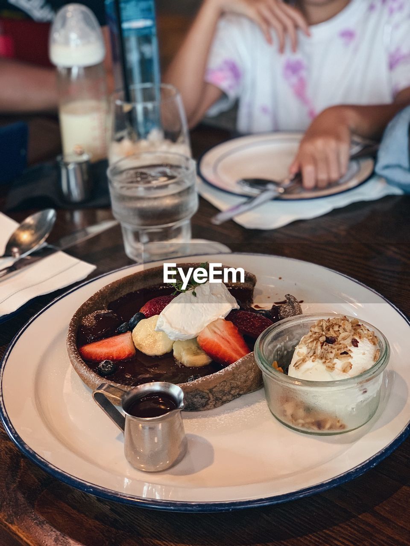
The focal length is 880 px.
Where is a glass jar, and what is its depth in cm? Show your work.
Position in the image: (316, 394)
Edges: (255, 346), (372, 415)
Size in the image = √((372 − 255)² + (415 − 346)²) = 136 px
Real size ≈ 10.2 cm
Depth = focal length × real size ÷ size in the image = 880 × 10.2 ÷ 136 = 66.0 cm
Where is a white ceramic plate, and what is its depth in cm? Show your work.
Position in the image: (268, 165)
Edges: (201, 159), (370, 173)
Size in the image = √((370 − 201)² + (173 − 159)²) = 170 px
Real size ≈ 20.6 cm
Depth = focal length × real size ÷ size in the image = 880 × 20.6 ÷ 170 = 106.6 cm
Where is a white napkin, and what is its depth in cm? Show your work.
Position in the image: (296, 208)
Edges: (199, 194), (401, 192)
Size in the image = √((401 − 199)² + (194 − 192)²) = 202 px
Real size ≈ 21.8 cm
Depth = focal length × real size ÷ size in the image = 880 × 21.8 ÷ 202 = 95.0 cm
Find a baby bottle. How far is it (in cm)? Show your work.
Position in the image: (80, 80)
Edges: (73, 4), (91, 160)
Size in the image = √((91 − 73)² + (160 − 4)²) = 157 px
Real size ≈ 18.3 cm
Depth = focal length × real size ÷ size in the image = 880 × 18.3 ÷ 157 = 102.6 cm
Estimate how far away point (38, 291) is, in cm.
81.9
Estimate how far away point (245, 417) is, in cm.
69.0
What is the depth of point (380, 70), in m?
1.25
